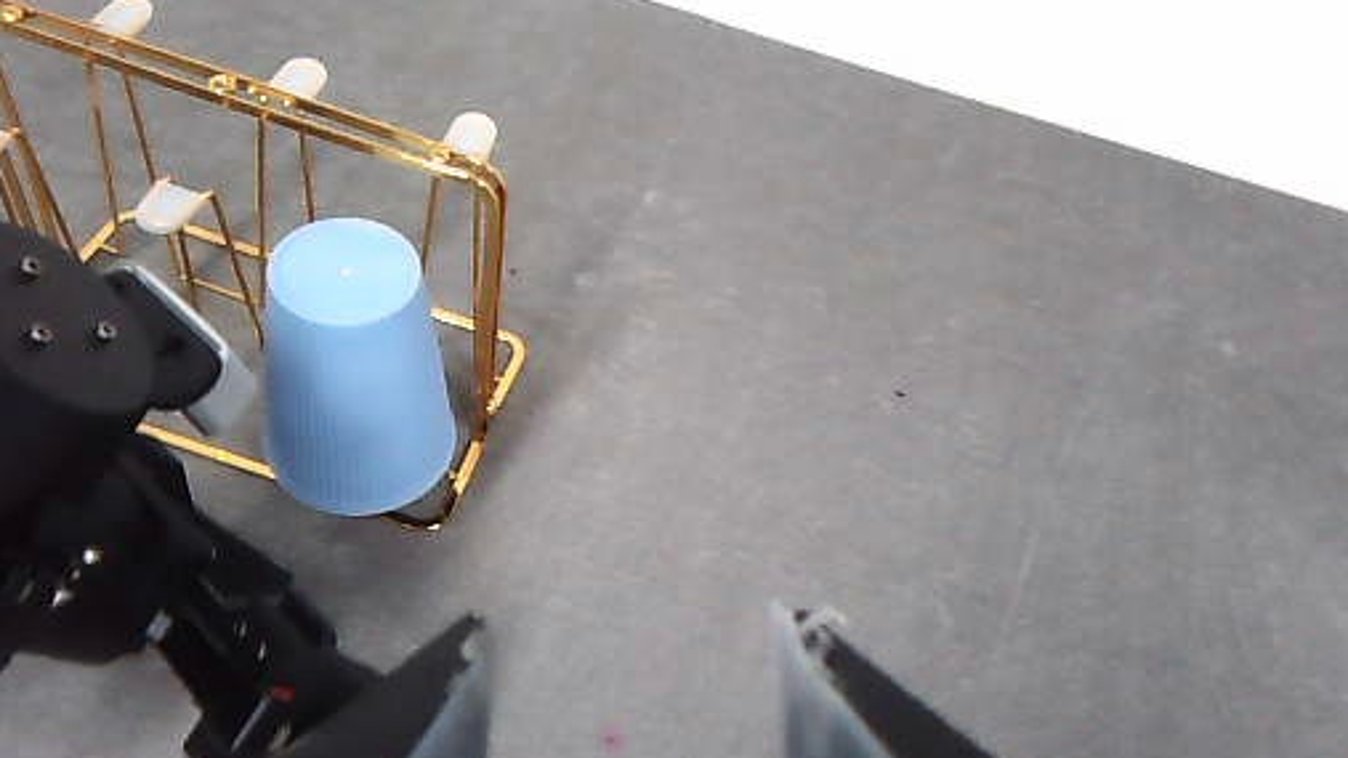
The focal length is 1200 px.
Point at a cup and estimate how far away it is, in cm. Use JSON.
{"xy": [360, 434], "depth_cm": 46.9}
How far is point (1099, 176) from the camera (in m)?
0.800
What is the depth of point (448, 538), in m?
0.549
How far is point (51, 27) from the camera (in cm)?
46.2
